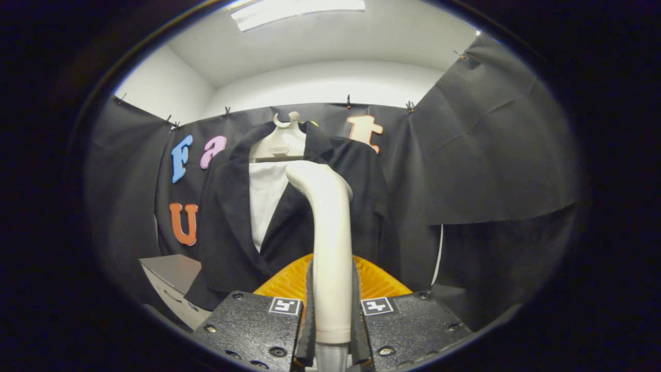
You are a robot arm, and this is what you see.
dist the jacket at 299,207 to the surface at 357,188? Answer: 106 millimetres
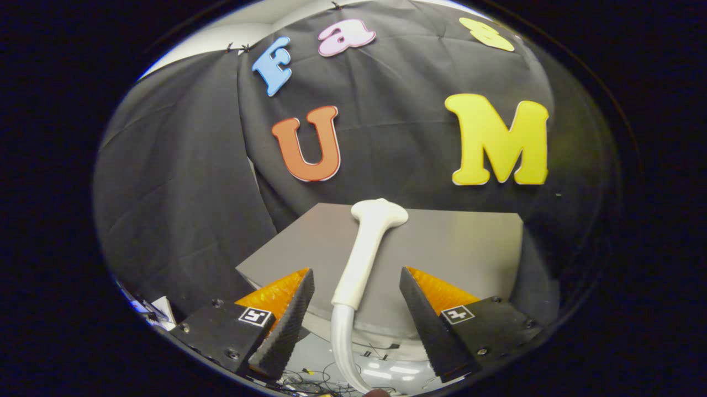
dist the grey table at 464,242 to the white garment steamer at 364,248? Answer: 162 millimetres
